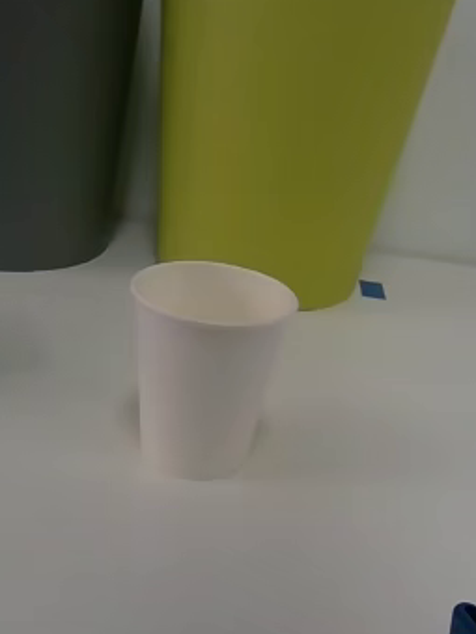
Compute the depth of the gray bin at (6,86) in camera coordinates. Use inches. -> Roughly 18.7 in.
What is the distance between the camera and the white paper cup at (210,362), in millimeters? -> 293 mm.
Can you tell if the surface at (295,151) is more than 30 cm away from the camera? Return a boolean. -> True
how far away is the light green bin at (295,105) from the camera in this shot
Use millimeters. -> Looks like 468 mm.
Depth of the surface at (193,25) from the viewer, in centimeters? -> It's roughly 47.1 cm from the lens.
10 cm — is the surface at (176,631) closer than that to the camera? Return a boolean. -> False
